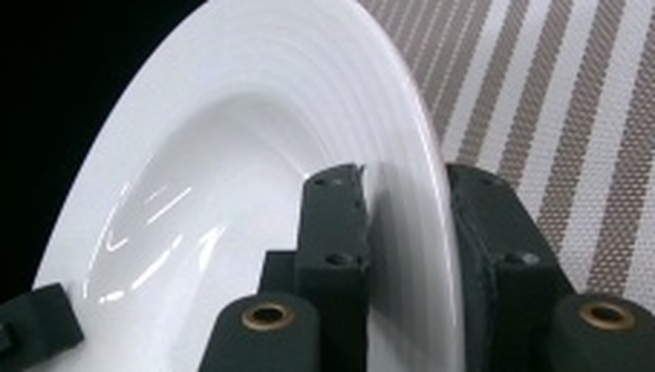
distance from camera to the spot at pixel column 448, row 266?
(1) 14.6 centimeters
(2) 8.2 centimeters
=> (2)
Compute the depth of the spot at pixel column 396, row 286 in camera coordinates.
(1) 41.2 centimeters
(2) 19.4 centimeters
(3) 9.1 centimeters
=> (3)
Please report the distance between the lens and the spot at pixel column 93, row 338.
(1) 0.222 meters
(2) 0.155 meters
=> (1)
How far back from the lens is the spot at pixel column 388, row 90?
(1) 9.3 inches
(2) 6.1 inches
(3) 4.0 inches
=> (3)
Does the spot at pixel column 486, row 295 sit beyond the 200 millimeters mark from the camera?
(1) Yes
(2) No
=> (2)
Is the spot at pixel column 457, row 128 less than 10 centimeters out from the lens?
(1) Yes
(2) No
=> (2)
